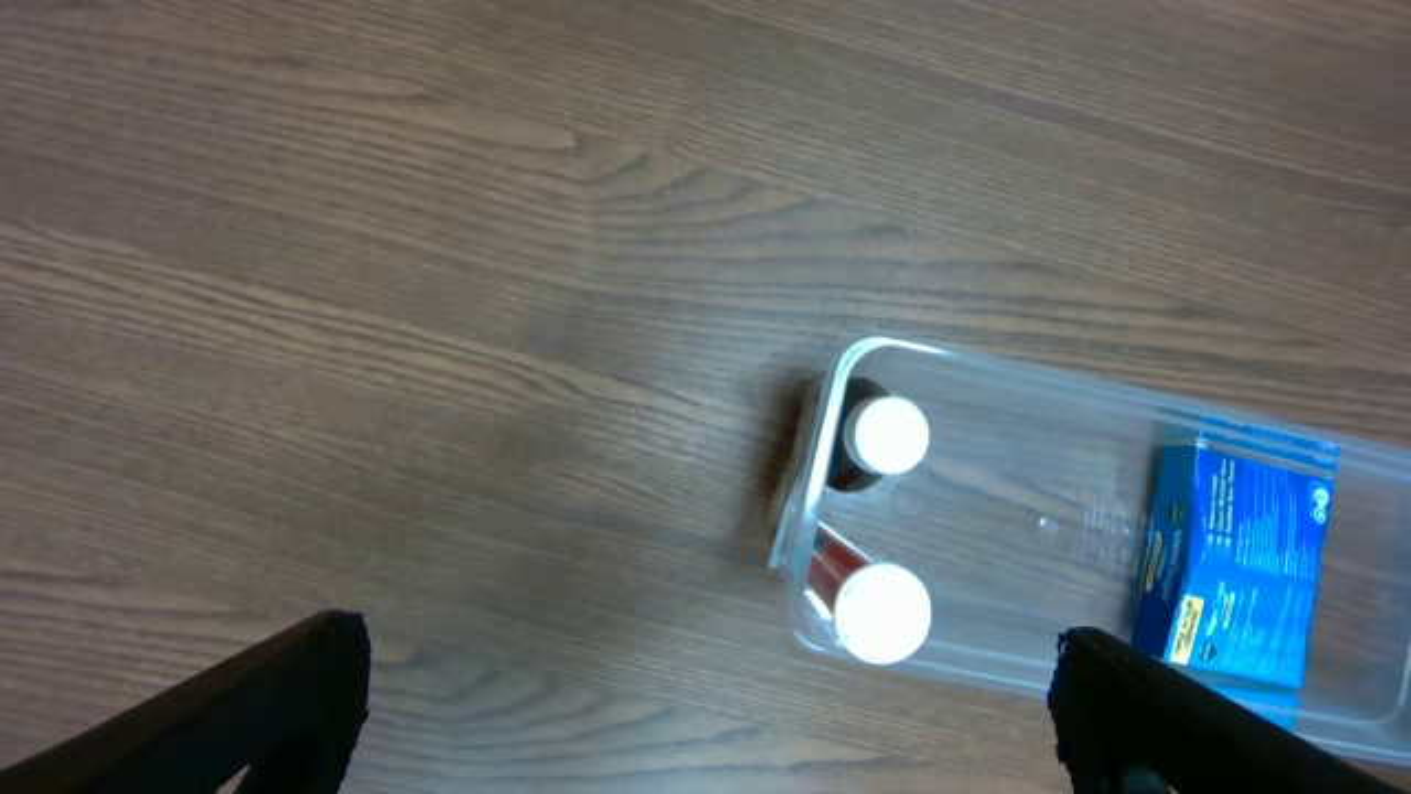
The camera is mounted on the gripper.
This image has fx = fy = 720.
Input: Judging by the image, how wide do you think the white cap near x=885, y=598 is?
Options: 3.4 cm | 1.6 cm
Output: 3.4 cm
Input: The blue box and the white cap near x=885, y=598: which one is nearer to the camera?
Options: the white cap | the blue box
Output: the white cap
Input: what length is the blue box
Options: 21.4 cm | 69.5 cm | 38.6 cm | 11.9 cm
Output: 11.9 cm
